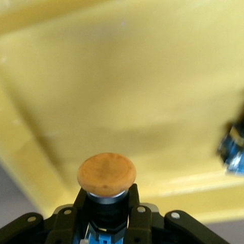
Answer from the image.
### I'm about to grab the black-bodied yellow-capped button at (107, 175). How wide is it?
~1.5 in

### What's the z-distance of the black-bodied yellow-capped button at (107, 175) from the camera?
~5.0 in

